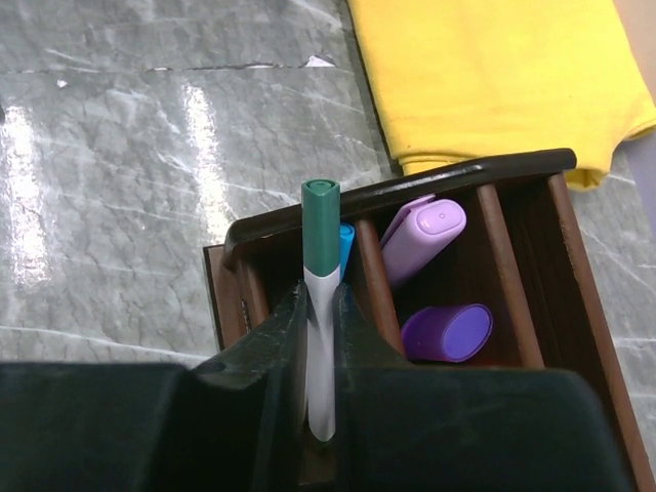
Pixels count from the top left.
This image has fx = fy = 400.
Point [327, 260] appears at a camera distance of 13.6 cm.
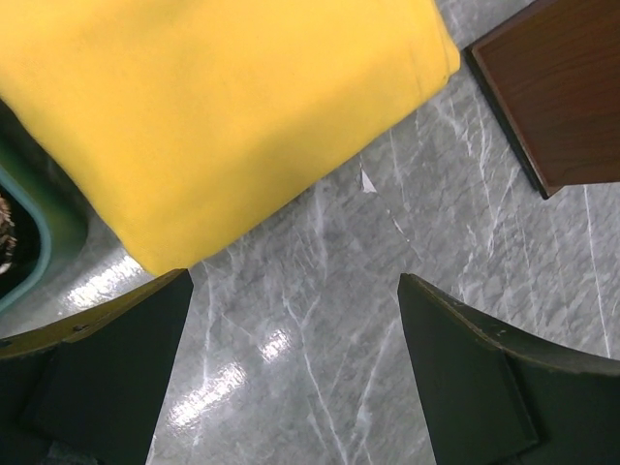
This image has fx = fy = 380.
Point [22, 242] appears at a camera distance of 18.4 cm.
